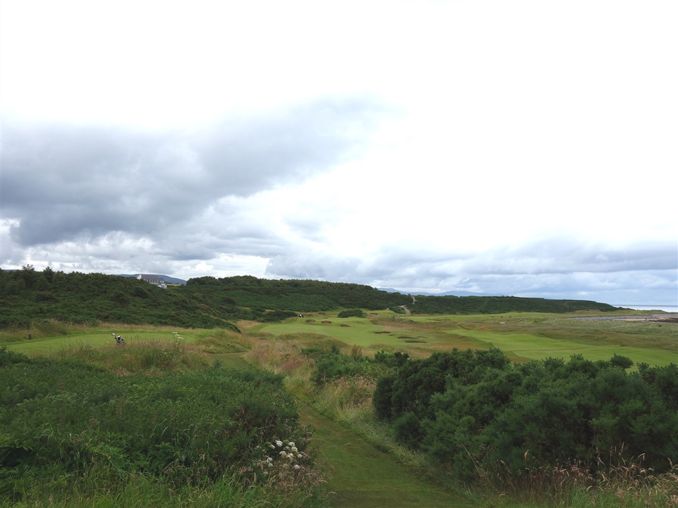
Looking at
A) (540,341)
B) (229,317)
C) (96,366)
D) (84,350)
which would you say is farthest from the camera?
(229,317)

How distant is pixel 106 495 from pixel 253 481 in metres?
1.40

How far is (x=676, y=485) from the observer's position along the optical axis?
4.71 m

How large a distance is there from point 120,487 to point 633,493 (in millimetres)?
5038

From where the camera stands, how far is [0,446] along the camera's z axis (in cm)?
412

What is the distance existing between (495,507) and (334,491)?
2.09m

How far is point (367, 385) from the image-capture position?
13.0 metres

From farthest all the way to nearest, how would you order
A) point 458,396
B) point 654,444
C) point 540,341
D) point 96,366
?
point 540,341 > point 96,366 > point 458,396 > point 654,444

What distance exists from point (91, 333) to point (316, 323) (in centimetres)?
2589

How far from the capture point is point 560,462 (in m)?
5.69

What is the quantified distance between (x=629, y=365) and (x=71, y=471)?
26.4 ft

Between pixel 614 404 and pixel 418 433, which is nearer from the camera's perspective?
pixel 614 404

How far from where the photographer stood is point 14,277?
155 ft

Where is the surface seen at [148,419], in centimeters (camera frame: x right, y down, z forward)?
(-225, 196, 515)

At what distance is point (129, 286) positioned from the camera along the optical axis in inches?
2084

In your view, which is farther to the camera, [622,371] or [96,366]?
[96,366]

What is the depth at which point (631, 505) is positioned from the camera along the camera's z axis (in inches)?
169

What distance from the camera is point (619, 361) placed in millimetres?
7406

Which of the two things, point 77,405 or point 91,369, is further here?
point 91,369

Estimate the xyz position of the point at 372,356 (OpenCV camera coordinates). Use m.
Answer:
(1.61, 4.91, 20.95)

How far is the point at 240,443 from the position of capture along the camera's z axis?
5.20 meters

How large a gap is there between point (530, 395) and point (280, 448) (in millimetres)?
3807

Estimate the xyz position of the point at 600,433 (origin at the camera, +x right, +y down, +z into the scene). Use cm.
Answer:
(344, 237, 574)
